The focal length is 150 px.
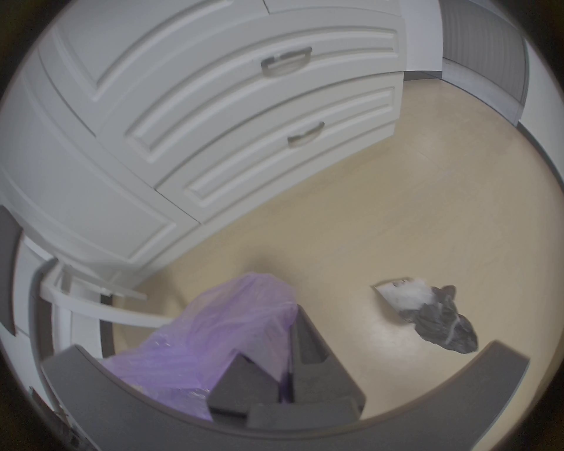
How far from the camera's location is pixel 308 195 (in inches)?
18.49

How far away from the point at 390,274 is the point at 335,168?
367mm

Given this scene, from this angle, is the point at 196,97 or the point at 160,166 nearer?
the point at 196,97

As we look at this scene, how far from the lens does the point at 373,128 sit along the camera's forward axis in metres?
0.414

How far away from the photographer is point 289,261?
0.391m

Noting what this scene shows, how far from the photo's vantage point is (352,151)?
479 mm

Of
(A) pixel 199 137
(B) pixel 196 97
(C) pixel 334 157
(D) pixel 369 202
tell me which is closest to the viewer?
(B) pixel 196 97

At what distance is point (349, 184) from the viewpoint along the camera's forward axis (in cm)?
44.0

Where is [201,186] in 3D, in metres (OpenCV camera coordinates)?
(-0.207, -0.103, 0.358)

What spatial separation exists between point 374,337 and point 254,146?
50.9 cm

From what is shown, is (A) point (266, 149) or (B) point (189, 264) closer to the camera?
(A) point (266, 149)

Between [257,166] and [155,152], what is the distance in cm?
24.7

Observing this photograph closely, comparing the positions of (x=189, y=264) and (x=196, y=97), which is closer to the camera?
(x=196, y=97)

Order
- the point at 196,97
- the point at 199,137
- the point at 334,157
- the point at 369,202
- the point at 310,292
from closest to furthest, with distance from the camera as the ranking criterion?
the point at 196,97
the point at 199,137
the point at 310,292
the point at 369,202
the point at 334,157

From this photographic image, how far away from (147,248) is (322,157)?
2.188 feet

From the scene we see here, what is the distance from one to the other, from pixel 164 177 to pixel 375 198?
552mm

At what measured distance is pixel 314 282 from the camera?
34.6 centimetres

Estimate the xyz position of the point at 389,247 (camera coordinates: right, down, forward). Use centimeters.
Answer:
(26.2, 5.2, 32.2)

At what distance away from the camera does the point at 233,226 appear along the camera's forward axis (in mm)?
509

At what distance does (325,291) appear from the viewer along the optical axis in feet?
1.077

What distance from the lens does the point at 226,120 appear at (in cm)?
26.3

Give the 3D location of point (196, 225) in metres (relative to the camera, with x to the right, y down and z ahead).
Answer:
(-0.279, -0.001, 0.456)

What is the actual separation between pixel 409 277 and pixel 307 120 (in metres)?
0.446
